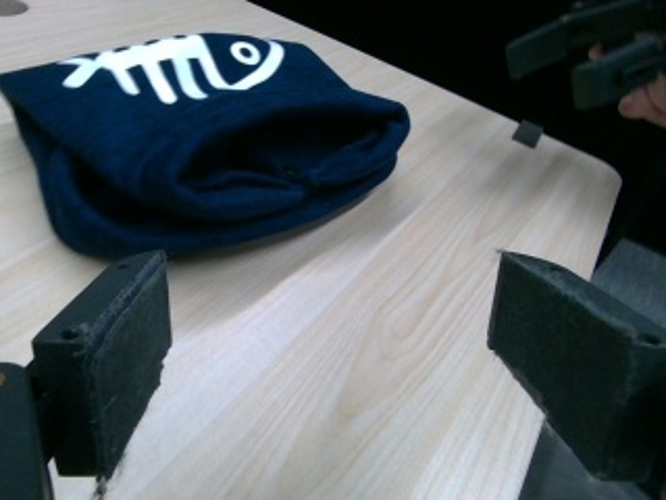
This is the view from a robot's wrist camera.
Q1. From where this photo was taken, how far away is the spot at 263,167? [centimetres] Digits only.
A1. 23.5

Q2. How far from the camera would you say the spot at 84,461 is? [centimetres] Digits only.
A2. 6.6

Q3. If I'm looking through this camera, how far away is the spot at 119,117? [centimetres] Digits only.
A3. 22.1

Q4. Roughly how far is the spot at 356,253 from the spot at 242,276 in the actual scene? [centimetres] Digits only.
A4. 6.8

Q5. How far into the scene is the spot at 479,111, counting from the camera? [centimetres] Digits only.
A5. 43.6

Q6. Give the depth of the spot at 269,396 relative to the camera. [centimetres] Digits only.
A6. 18.2

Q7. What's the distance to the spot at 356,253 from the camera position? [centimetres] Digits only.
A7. 25.6

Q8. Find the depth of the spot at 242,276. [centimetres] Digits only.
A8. 22.4

